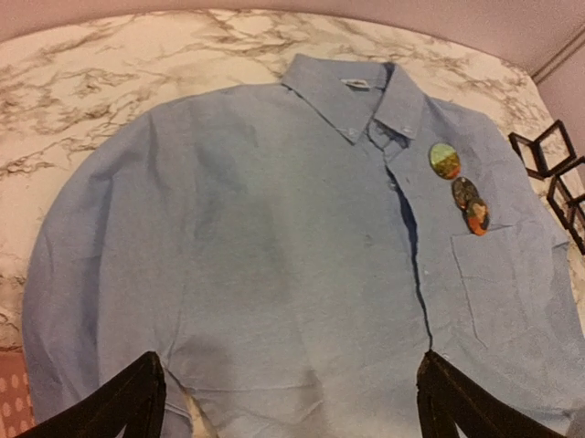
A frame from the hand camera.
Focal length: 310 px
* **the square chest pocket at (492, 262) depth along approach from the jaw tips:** 183 millimeters
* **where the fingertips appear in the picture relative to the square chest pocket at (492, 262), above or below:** below
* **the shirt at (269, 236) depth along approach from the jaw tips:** 146 millimeters
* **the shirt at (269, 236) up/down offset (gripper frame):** 28 millimeters down
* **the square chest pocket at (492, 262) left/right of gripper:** right
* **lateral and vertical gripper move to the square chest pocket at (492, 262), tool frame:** 224 millimeters right, 85 millimeters down
